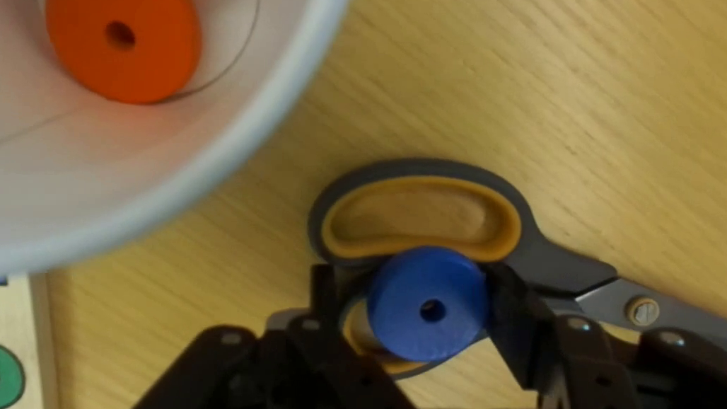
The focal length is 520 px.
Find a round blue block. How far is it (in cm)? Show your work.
Position in the image: (427, 298)
Edges: (367, 304), (488, 304)
Apparent size = 488 - 367 = 121 px
True size ≈ 3.6 cm
Depth = focal length × true size / apparent size = 520 × 3.6 / 121 = 15.5 cm
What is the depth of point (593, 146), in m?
0.166
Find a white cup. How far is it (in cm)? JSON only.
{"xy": [25, 171], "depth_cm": 8.3}
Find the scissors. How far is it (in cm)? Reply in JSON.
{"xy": [578, 283], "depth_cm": 17.5}
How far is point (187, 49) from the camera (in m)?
0.128
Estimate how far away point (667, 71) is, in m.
0.159
